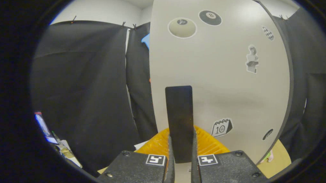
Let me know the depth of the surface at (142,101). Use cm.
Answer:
About 101.6 cm
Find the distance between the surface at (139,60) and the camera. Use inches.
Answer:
About 39.7 in
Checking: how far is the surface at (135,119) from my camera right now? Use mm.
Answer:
About 1097 mm
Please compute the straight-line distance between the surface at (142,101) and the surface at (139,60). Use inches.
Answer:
About 18.7 in
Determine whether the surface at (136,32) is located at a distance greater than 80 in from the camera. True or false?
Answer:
False
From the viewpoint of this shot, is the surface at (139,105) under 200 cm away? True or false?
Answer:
True
